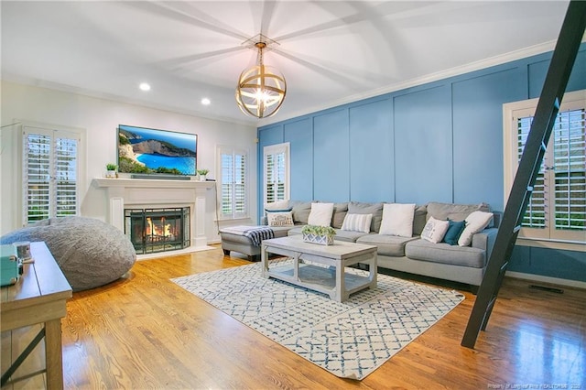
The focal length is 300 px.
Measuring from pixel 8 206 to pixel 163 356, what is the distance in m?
3.97

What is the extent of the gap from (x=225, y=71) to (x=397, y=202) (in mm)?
3302

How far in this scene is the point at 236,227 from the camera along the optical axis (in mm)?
5328

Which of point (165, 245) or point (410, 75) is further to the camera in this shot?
point (165, 245)

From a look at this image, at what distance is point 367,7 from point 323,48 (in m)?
0.84

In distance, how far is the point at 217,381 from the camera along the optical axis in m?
1.79

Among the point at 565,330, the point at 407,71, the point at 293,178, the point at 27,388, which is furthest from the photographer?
the point at 293,178

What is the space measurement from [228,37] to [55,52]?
7.12 ft

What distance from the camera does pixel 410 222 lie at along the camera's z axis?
14.1 ft

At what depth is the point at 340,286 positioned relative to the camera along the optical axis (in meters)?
2.98

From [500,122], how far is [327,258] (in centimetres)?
291

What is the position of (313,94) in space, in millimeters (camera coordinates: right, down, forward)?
(363, -1766, 5367)

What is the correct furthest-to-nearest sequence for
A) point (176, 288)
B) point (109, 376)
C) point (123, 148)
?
1. point (123, 148)
2. point (176, 288)
3. point (109, 376)

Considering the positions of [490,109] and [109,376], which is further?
[490,109]

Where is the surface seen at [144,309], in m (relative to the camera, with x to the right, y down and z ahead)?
(-1.40, 1.08, 2.86)

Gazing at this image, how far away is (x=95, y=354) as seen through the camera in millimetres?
2078

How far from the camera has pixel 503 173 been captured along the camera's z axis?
3.87 meters

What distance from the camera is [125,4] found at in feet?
8.95

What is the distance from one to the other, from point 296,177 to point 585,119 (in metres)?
4.53

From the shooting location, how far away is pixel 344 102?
5605 mm

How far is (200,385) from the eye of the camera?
1.75 m

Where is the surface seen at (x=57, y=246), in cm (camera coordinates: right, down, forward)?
(-247, 54, 319)

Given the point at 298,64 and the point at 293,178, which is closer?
the point at 298,64
